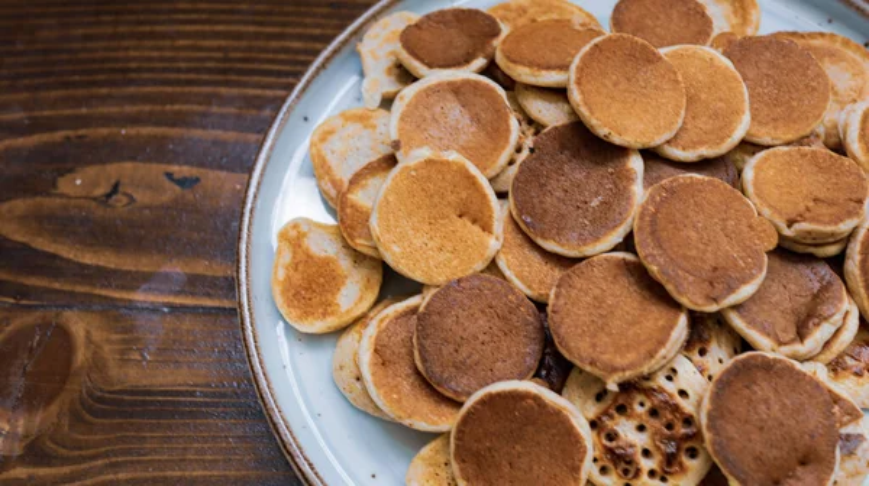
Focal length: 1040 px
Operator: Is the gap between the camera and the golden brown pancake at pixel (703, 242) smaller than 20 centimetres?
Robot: No
